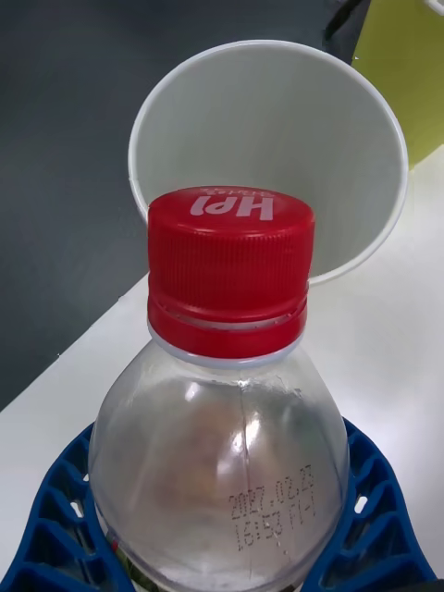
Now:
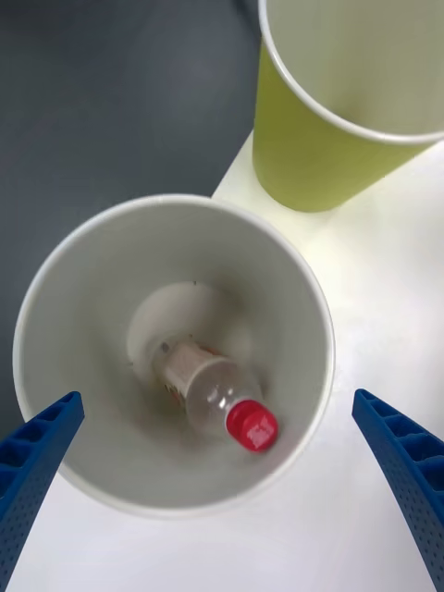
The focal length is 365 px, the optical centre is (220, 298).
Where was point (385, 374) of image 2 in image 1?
[426, 326]
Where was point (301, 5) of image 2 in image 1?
out of view
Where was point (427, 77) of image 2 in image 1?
out of view
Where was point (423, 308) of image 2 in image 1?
out of view
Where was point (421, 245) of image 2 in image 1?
out of view
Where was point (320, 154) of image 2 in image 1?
[413, 63]
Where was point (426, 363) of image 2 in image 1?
out of view
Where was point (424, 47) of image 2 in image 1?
out of view
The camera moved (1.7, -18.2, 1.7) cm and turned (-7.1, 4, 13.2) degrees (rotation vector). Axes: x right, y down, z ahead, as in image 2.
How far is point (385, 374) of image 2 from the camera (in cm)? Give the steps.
Same point in image 1: (426, 326)
Lens distortion: small
With the camera's turn undone = (426, 326) rotated by (7.1, -4, -13.2) degrees = (391, 237)
Disparity in y = 237 - 374 = -137 px
Pixels from centre = 237 - 298 = -61 px
Depth = (focal length * move down - pixels from centre * move ahead) / disparity = (365 * (-18.2) - (-61) * 1.7) / (-137) = (-6643 - (-103.7)) / (-137) = -6539.3 / (-137) = 47.7 cm
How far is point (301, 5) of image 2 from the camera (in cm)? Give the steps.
Same point in image 1: out of view, so can't triangulate
Depth ≈ 33.9 cm
